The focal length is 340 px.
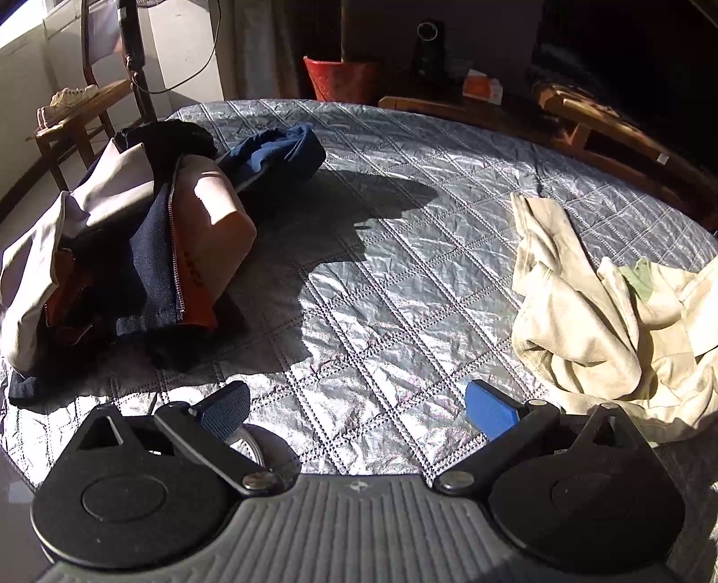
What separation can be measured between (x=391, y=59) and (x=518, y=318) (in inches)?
41.49

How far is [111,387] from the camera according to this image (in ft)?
0.738

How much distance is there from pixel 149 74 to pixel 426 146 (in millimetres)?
1145

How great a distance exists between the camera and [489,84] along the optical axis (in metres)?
0.826

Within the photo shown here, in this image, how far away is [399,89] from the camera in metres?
0.885

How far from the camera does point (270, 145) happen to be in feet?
0.978

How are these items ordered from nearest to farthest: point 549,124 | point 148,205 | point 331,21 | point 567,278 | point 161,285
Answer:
point 161,285, point 148,205, point 567,278, point 331,21, point 549,124

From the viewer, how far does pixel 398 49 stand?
33.69 inches

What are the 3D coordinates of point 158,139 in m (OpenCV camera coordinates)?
(-0.199, -0.167, 0.262)

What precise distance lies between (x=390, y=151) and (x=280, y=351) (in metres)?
0.311

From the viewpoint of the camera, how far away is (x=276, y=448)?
0.211 meters

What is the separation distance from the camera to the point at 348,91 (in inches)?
33.85

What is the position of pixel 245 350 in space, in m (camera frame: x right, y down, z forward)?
(-0.088, 0.035, 0.252)

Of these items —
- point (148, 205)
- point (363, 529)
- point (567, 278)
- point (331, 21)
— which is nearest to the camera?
point (363, 529)

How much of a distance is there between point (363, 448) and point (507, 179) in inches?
14.97

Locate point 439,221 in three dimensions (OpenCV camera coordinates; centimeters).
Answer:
(8.8, -8.9, 34.1)

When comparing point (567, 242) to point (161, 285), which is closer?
point (161, 285)

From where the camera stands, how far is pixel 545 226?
0.334 meters

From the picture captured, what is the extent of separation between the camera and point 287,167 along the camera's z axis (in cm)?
29.8

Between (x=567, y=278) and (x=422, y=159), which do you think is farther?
(x=422, y=159)

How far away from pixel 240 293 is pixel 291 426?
12.6 cm

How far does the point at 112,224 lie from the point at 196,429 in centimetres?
27.1

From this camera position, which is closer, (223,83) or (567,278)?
(567,278)
